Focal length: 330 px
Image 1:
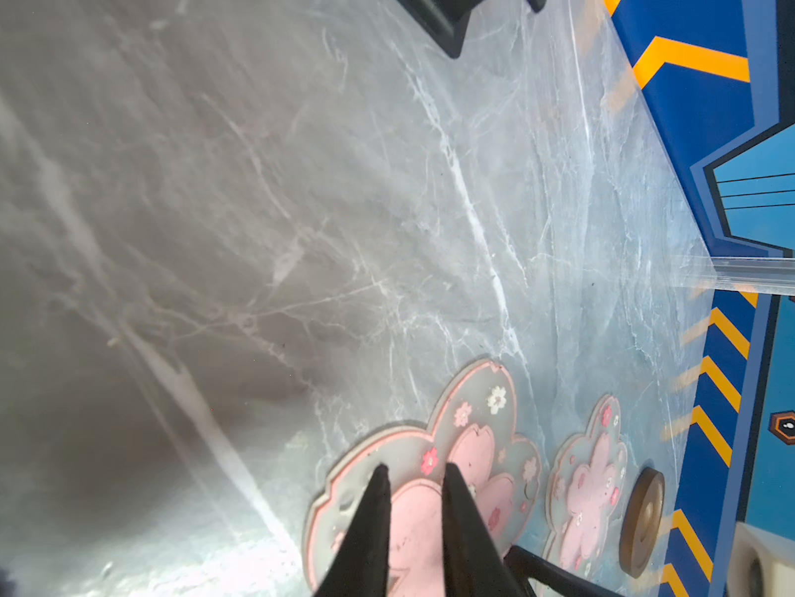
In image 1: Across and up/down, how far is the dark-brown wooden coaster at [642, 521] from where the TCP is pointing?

Adjust 25.1 cm to the right and 28.5 cm down.

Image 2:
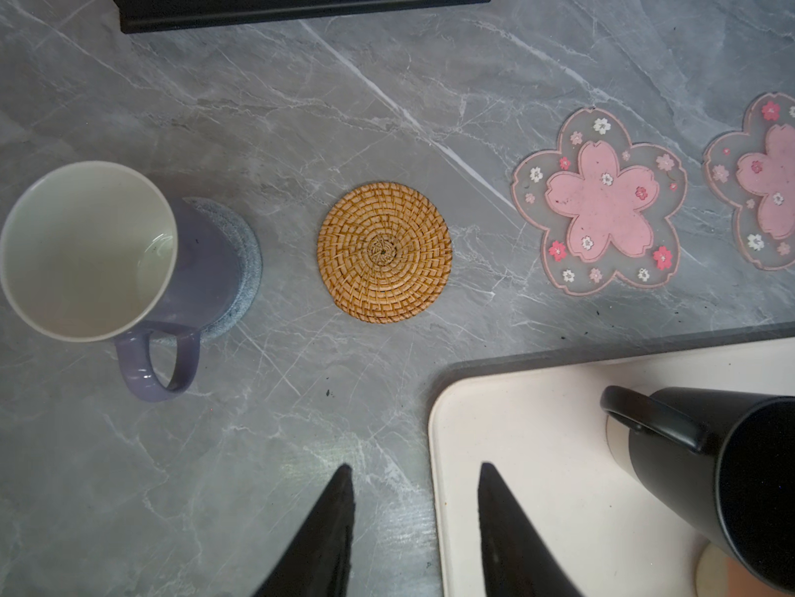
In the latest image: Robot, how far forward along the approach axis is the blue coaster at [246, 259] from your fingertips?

18.4 cm from the fingertips.

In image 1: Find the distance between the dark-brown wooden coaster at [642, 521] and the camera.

It's 36.5 cm away.

